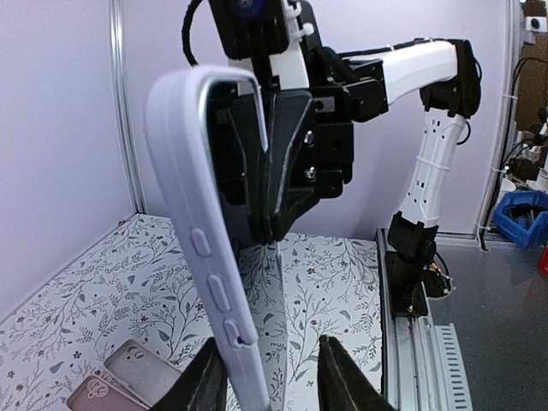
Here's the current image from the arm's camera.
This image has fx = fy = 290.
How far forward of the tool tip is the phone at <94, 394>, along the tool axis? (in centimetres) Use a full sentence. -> Ignoring sideways offset, the phone at <94, 394> is ahead of the fingertips along the tool axis by 9.3 cm.
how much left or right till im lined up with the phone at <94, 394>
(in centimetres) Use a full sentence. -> The arm's lateral step to align the jaws with the phone at <94, 394> is 25.7 cm left.
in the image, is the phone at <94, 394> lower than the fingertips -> Yes.
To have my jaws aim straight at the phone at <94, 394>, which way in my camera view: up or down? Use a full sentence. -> As shown by the wrist cam, the gripper reaches the phone at <94, 394> in aim by moving down.
